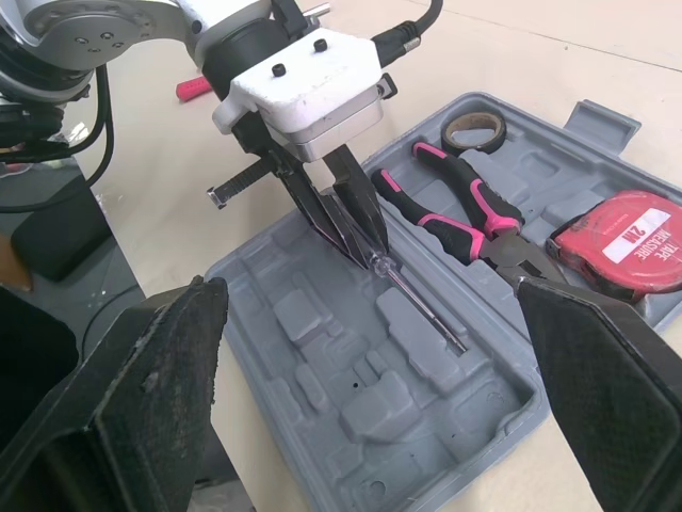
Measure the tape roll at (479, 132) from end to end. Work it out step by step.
Physical span ≈ 4.6 cm
Opposite edges: (441, 136), (506, 130)
Span in the image = √((506 − 441)² + (136 − 130)²) = 65 px
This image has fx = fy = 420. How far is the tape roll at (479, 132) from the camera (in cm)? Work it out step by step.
Distance from the camera = focal length × physical span / span in the image = 420 × 4.6 / 65 = 29.7 cm
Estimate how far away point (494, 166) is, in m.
0.279
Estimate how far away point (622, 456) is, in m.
0.064
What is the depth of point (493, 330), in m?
0.213
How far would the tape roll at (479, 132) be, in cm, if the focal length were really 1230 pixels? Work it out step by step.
Distance from the camera = focal length × physical span / span in the image = 1230 × 4.6 / 65 = 87.0 cm
